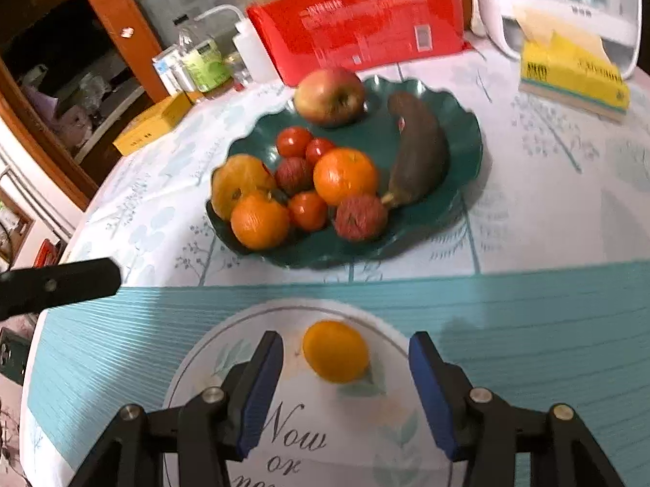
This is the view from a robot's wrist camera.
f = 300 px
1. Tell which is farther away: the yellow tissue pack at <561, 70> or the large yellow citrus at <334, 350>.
That's the yellow tissue pack.
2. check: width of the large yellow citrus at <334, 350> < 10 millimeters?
No
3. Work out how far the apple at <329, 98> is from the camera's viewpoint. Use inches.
Roughly 9.5 inches from the viewpoint.
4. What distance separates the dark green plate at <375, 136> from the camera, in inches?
10.2 inches, roughly.
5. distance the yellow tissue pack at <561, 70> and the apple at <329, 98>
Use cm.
About 25.4 centimeters apart.
